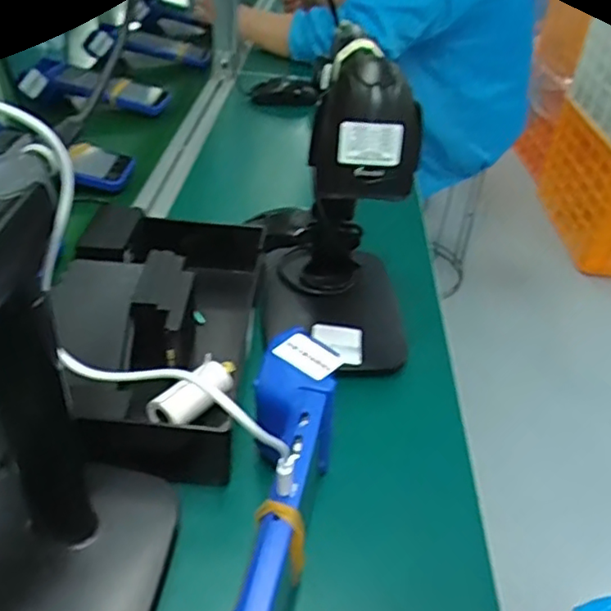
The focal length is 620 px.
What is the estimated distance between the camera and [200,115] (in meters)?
0.953

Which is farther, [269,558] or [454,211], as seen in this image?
[454,211]

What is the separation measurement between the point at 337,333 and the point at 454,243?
1.547m

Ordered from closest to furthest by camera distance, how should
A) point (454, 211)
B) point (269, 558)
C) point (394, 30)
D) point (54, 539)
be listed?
point (269, 558) < point (54, 539) < point (394, 30) < point (454, 211)

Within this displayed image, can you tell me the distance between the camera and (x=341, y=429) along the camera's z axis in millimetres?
484

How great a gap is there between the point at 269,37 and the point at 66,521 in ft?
3.473

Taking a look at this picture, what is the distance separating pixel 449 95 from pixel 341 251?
101.4 centimetres

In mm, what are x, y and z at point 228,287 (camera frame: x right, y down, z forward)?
(-71, -17, 575)

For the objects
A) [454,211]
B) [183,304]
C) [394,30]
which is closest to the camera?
[183,304]

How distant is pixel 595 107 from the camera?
2223mm

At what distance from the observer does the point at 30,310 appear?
0.835 ft

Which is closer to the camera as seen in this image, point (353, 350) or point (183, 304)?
point (183, 304)

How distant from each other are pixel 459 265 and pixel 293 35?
3.740 feet

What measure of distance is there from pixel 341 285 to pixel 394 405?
0.124m

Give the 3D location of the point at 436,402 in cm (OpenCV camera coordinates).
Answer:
(10.5, 7.8, 49.6)

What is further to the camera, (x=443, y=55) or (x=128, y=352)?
(x=443, y=55)

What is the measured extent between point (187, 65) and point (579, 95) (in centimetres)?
176.0

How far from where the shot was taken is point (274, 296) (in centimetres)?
57.2

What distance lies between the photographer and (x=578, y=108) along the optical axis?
2.361 metres

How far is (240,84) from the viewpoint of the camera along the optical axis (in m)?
1.020

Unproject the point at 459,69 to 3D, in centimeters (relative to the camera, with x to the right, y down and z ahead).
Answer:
(33.8, -51.7, 135.8)

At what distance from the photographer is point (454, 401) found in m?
0.493

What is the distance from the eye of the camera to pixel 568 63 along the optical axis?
7.344ft
